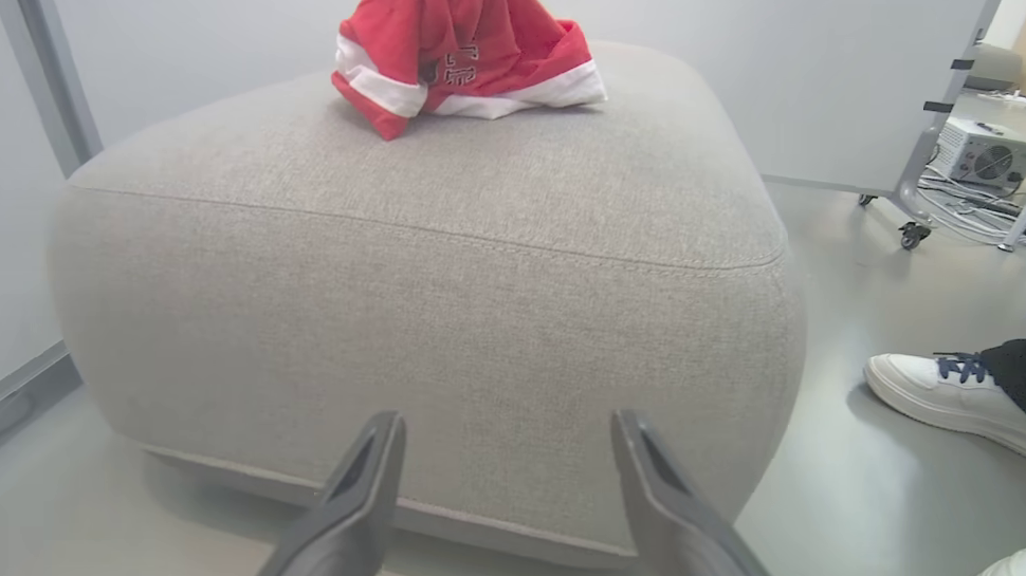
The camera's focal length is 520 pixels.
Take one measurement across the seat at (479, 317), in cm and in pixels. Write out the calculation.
Actual size ≈ 49.5 cm
Endpoints: (75, 362), (800, 283)
Size in pixels = √((800 − 75)² + (362 − 283)²) = 729 px
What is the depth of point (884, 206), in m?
1.321
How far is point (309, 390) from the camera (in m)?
0.333
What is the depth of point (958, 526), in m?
0.528
